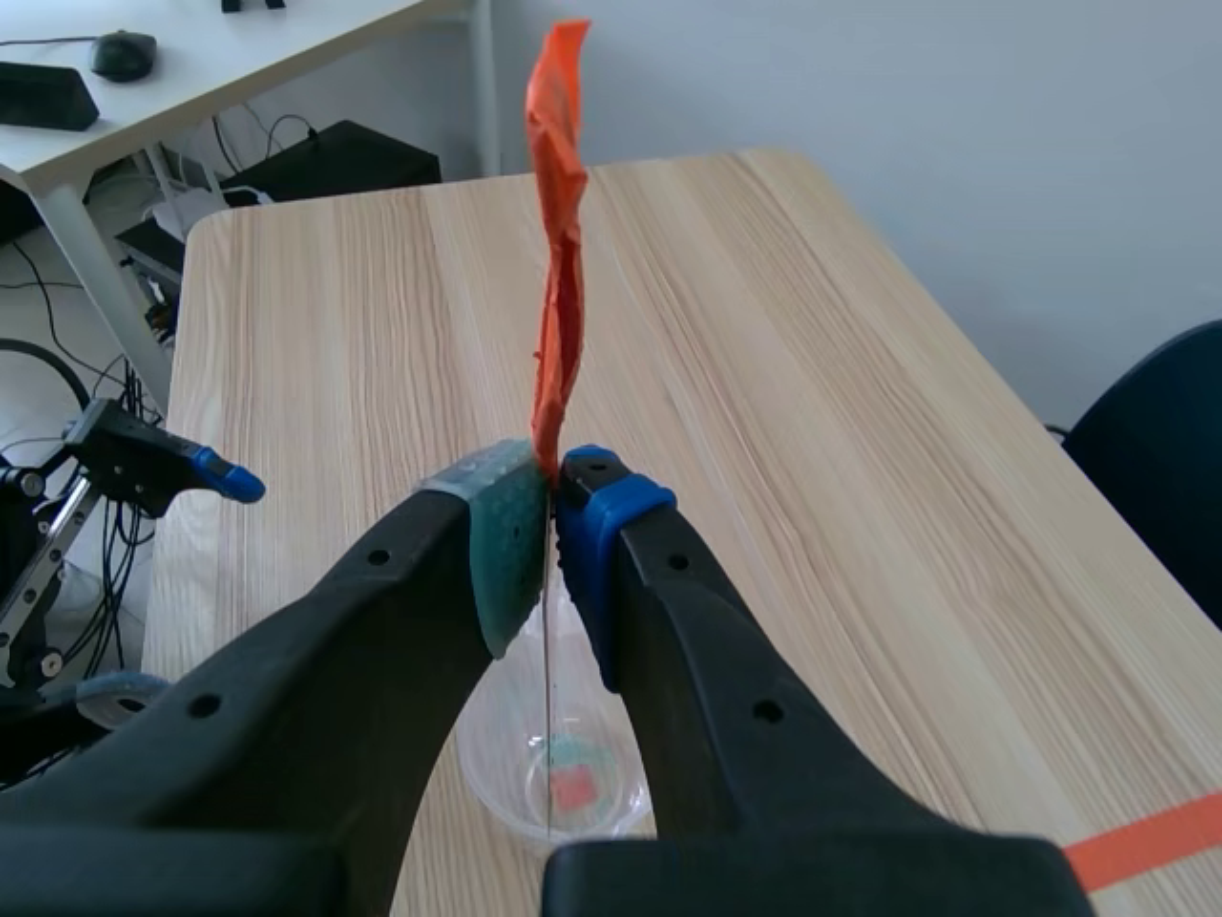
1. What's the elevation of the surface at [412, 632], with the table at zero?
Roughly 31 cm
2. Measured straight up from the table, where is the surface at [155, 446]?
Roughly 12 cm
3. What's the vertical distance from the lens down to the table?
Roughly 40 cm
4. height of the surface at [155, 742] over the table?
Roughly 33 cm
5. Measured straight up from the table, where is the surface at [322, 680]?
Roughly 33 cm
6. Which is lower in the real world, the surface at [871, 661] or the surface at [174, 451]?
The surface at [871, 661]
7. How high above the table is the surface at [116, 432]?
Roughly 13 cm
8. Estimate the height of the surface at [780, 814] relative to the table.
Roughly 34 cm
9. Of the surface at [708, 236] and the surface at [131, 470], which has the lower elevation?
The surface at [708, 236]
